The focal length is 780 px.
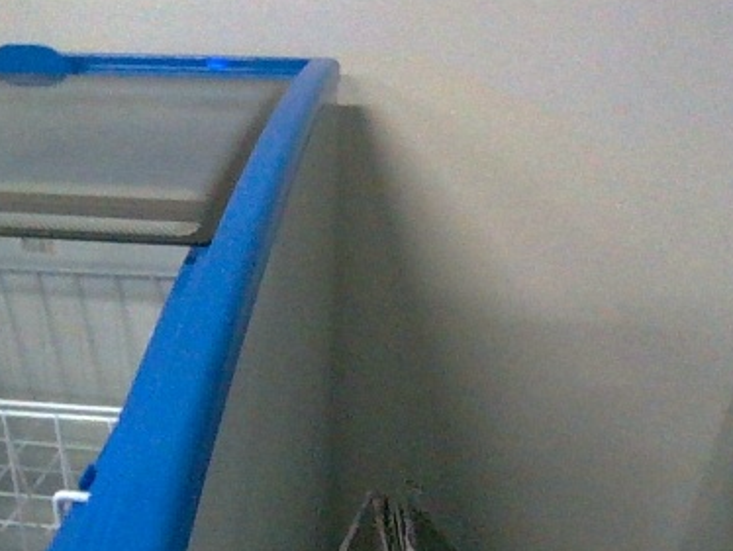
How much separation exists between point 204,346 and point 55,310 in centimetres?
49.4

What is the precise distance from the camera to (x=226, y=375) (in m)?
0.32

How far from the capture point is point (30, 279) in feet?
2.45

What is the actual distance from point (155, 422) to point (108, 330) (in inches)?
20.09

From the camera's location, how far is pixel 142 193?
45.9 centimetres

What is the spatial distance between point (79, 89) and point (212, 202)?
1.000 feet

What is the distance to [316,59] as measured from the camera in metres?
0.70

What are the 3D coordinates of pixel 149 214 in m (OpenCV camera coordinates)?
(-0.121, -0.034, 0.434)

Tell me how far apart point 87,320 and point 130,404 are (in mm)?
501

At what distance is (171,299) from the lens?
362 mm

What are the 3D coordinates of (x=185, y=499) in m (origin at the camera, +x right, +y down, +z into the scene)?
(-0.061, 0.075, 0.255)

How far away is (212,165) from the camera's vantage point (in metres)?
0.50

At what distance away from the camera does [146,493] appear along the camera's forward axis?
25.1 cm

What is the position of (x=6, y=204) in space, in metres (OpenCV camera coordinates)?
(-0.210, -0.041, 0.448)

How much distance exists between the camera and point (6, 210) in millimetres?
442

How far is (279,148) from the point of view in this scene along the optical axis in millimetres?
501
